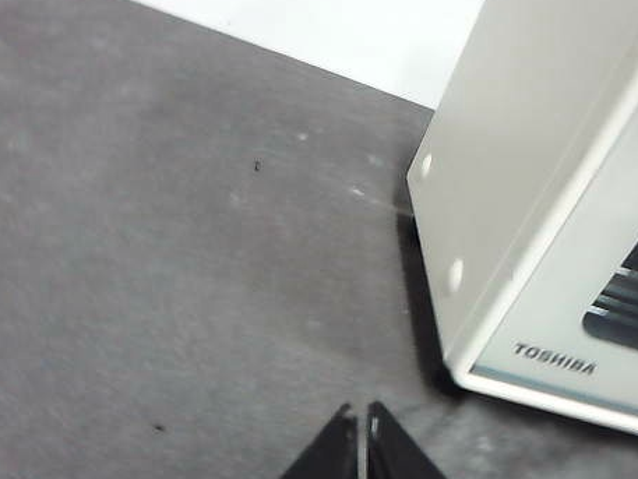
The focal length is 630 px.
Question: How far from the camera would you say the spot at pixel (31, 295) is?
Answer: 11.2 inches.

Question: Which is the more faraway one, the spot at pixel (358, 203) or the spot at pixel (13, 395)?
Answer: The spot at pixel (358, 203).

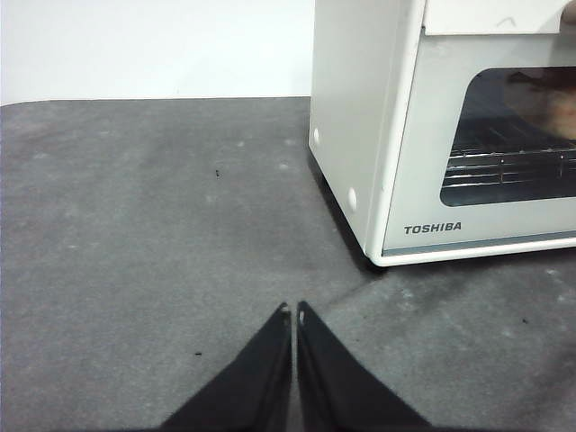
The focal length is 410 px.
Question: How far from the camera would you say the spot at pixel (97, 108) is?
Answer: 24.5 inches.

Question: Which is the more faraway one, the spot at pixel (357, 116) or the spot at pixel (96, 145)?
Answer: The spot at pixel (96, 145).

